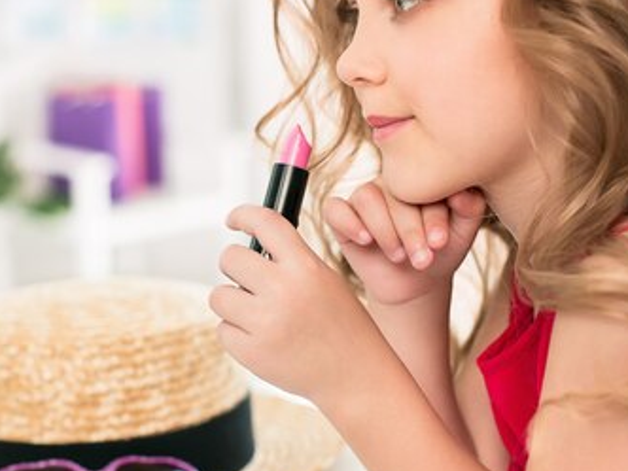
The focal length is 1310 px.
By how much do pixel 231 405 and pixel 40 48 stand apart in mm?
2316

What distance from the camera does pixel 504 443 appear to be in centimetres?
88

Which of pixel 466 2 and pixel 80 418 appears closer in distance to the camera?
pixel 466 2

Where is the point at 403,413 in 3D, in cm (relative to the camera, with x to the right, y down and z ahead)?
(5, 10, 71)

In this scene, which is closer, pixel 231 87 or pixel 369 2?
pixel 369 2

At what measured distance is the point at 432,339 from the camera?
0.89 metres

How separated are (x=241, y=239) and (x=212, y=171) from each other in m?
0.73

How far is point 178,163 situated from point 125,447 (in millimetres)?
2296

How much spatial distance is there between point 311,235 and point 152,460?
671 mm

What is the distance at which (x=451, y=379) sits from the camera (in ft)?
2.98

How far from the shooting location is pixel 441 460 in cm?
71

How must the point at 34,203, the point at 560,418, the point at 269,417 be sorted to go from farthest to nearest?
the point at 34,203 → the point at 269,417 → the point at 560,418

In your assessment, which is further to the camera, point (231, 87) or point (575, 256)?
point (231, 87)

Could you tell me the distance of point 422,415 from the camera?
72cm

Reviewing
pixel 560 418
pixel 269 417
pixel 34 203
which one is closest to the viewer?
pixel 560 418

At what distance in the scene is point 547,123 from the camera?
29.4 inches

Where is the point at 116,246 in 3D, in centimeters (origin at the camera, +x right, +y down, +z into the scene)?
(-45, 3, 296)

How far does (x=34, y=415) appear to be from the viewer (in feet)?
2.80

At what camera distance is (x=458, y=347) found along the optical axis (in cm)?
97

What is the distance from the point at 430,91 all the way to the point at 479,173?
0.06 metres

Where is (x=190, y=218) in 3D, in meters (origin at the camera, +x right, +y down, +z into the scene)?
(-0.27, -0.04, 2.86)

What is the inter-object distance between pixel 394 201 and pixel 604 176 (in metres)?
0.16

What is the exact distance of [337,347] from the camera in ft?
2.36
